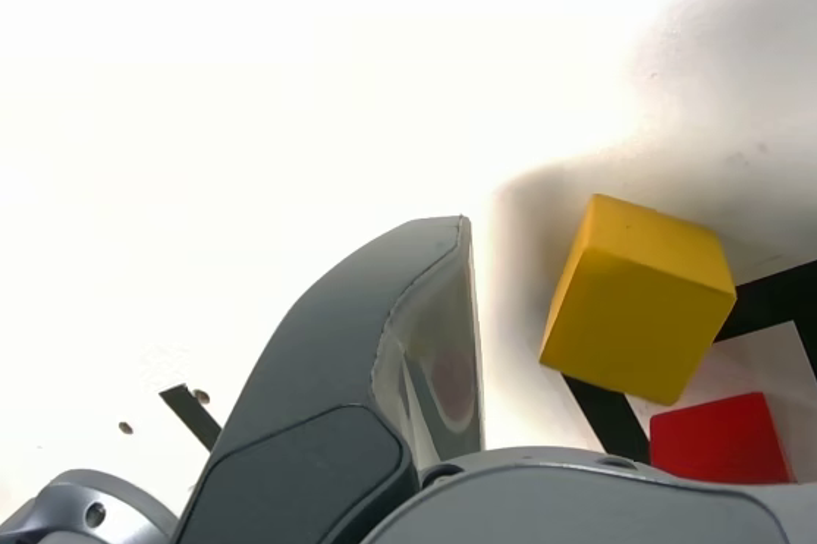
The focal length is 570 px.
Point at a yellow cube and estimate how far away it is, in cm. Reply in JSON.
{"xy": [638, 295], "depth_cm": 14.8}
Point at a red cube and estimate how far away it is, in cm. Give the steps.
Position in the image: (719, 439)
Edge pixels: (652, 454), (778, 436)
Apparent size = √((778 − 652)² + (454 − 436)²) = 127 px
Real size ≈ 4.0 cm
Distance from the camera = focal length × real size ÷ apparent size = 570 × 4.0 ÷ 127 = 18.0 cm
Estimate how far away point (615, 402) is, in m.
0.214
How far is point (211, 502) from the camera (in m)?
0.066
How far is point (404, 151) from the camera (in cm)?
18.8
